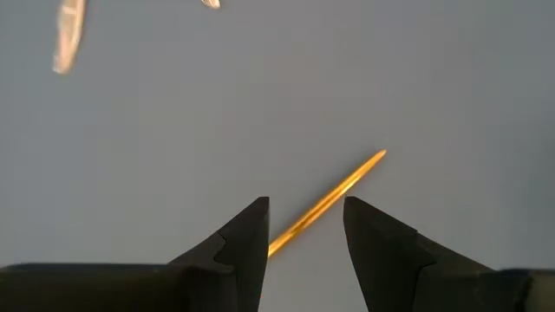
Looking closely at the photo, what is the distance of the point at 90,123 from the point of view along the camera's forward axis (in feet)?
0.69

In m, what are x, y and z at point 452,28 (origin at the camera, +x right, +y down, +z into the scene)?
(0.121, -0.092, 0.195)

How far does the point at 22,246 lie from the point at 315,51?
259mm

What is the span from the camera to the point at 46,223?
207mm

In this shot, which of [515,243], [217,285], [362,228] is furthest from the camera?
[515,243]

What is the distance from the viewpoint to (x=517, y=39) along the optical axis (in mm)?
191

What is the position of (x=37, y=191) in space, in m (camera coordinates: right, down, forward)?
(-0.183, 0.025, 0.209)

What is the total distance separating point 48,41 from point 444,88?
30.0cm

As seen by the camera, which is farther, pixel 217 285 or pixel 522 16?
pixel 522 16

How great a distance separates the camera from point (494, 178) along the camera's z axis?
18.5cm

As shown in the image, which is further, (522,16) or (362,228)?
(522,16)

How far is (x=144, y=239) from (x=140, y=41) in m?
0.15

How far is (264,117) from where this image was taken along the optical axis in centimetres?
20.0

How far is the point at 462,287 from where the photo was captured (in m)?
0.05

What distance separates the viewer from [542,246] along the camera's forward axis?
18.0 centimetres

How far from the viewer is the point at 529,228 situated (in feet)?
0.60

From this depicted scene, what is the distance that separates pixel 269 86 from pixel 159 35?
9.4 cm
